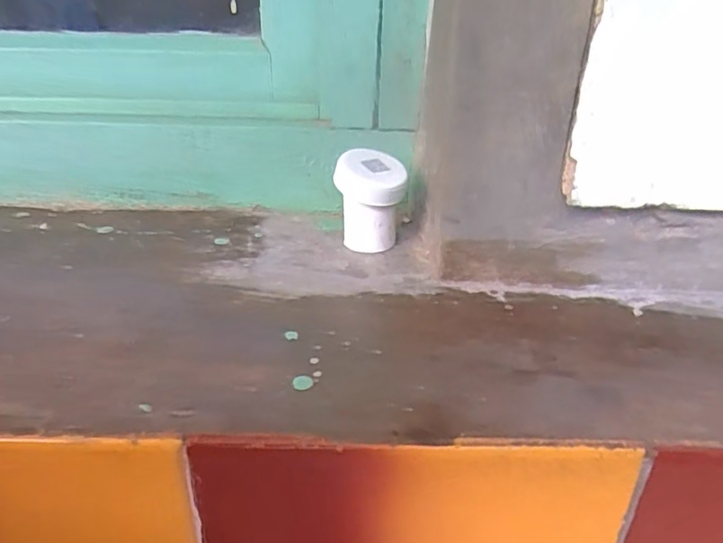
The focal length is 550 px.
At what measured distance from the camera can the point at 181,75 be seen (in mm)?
371

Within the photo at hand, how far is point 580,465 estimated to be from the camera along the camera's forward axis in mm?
178

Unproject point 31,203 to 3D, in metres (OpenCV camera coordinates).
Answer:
(-0.215, -0.044, 0.356)

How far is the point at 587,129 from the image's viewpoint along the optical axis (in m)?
0.228

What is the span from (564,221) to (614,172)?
1.24 inches

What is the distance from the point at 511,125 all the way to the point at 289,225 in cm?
15.2

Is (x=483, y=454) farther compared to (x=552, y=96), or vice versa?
(x=552, y=96)

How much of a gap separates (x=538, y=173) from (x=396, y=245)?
9.4 centimetres

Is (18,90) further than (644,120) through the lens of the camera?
Yes

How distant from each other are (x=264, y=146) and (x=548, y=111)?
176 mm

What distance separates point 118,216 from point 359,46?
0.184 metres

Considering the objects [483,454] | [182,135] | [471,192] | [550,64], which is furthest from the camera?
[182,135]

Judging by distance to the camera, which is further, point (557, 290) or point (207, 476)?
point (557, 290)

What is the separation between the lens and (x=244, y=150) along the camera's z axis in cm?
34.3

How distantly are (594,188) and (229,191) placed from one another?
0.222 metres

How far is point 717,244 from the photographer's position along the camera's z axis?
259 millimetres

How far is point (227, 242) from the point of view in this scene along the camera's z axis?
0.314 m

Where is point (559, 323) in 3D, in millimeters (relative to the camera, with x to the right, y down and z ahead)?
(89, 23, 245)

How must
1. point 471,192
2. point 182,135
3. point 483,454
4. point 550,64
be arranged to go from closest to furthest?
point 483,454
point 550,64
point 471,192
point 182,135

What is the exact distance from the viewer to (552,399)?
0.653ft

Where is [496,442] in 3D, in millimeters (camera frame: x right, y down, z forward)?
(44, 56, 178)

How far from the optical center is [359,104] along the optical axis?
1.090 ft

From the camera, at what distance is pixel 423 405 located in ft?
0.636
